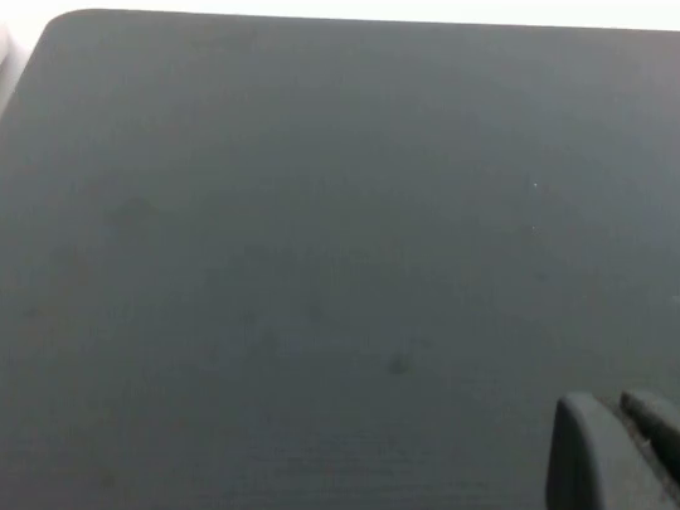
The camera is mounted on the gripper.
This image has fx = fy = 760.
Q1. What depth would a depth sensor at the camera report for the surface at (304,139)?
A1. 0.42 metres

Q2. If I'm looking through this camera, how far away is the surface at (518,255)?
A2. 0.36 metres

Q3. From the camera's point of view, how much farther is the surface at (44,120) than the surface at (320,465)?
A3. 0.15 metres

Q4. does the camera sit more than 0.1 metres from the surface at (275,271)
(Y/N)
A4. Y

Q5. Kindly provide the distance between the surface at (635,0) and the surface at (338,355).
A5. 0.42 metres

